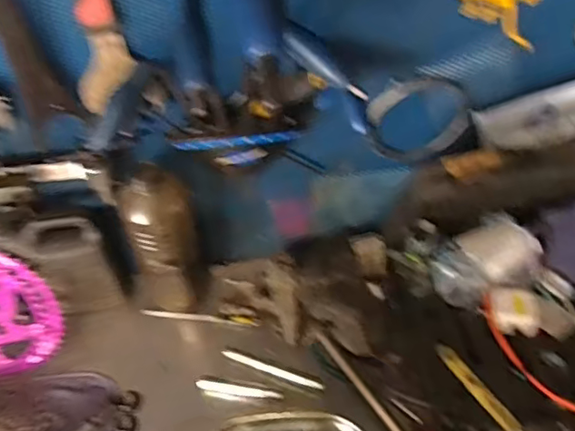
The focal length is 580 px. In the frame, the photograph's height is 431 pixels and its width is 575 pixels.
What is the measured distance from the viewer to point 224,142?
584 mm

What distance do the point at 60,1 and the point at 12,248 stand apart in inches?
11.63

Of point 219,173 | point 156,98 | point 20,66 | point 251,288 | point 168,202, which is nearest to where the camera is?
point 20,66

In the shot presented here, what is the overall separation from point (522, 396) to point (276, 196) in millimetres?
385

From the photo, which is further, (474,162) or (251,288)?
(251,288)

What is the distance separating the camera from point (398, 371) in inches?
27.87

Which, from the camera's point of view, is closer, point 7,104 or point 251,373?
point 7,104

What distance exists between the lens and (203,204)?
736mm

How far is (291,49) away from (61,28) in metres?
0.220

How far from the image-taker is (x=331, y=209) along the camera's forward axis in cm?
77.9

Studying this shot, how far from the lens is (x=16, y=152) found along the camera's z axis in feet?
1.914

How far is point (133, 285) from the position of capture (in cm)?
79.9

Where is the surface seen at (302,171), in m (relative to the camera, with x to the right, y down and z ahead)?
(0.016, -0.052, 0.700)

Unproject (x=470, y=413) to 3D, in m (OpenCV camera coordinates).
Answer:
(0.209, 0.228, 0.665)

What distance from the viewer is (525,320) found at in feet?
2.227

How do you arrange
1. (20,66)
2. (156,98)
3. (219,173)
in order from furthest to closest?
1. (219,173)
2. (156,98)
3. (20,66)

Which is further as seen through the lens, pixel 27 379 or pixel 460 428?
pixel 27 379

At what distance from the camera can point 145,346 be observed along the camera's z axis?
30.96 inches

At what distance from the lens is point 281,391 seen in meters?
0.722

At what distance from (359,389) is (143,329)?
307mm

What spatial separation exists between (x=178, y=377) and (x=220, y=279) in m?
0.160

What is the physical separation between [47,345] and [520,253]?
0.597 meters

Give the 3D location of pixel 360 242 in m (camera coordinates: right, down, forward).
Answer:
(0.100, 0.039, 0.806)
